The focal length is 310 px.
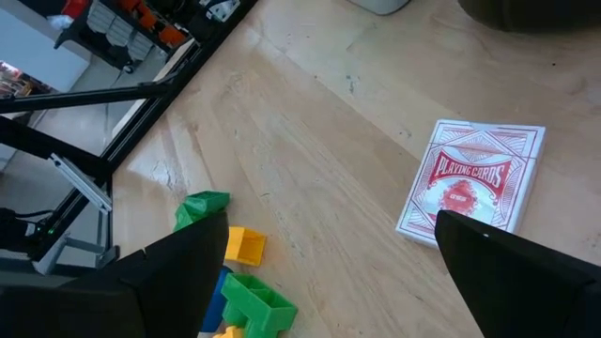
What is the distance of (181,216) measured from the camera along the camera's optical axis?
1.161 ft

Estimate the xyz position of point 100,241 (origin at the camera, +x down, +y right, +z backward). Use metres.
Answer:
(0.126, -0.360, -0.537)

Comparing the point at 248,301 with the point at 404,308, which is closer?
the point at 404,308

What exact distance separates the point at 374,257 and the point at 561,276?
0.176 m

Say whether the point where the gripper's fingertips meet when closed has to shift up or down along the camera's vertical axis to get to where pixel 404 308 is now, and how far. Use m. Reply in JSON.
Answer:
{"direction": "down", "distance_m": 0.074}

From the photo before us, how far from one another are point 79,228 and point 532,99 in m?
0.770

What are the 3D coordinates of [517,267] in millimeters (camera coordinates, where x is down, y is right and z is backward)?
(22, 50, -70)

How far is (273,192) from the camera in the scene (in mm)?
327

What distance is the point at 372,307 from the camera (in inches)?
8.51

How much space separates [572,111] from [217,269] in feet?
0.767

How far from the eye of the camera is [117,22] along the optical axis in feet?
7.224

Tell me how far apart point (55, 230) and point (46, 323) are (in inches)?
32.08

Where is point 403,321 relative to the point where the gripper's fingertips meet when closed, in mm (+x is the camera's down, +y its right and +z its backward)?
(81, 57, -91)

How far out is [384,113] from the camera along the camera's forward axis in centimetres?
28.2

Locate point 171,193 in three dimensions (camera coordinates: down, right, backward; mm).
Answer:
(34, -196, -456)

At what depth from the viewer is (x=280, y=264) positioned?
0.281 meters

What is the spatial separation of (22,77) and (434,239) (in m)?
5.394

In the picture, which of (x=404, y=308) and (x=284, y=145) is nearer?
(x=404, y=308)

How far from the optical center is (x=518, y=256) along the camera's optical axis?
0.228 ft

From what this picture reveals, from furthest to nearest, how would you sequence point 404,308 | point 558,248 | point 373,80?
point 373,80 → point 404,308 → point 558,248

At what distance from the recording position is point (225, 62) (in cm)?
54.2

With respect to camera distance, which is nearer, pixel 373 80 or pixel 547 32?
pixel 547 32

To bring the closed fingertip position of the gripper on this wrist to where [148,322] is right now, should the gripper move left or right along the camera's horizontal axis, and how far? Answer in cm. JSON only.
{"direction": "left", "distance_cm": 4.2}

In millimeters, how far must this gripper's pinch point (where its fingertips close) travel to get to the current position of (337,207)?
163

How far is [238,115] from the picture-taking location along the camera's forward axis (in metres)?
0.438

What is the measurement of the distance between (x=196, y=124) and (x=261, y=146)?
18.9 cm

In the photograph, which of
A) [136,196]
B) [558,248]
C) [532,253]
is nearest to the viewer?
[532,253]
